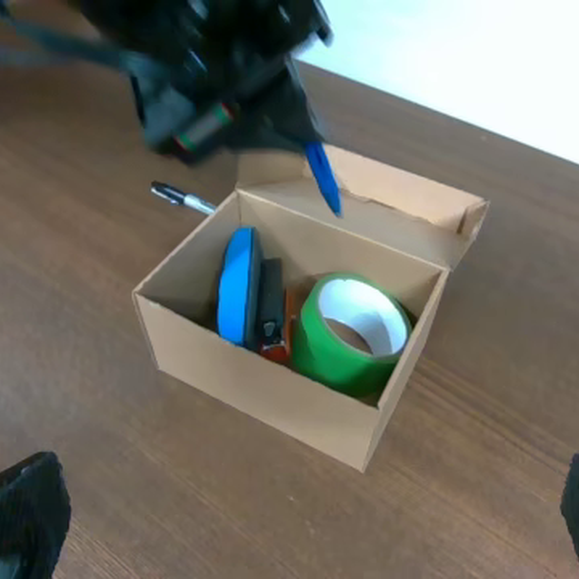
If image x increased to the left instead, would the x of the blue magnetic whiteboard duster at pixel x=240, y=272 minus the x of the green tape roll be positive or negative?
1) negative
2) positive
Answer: 2
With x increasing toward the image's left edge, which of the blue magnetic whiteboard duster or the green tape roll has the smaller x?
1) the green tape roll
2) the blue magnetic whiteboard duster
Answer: 1
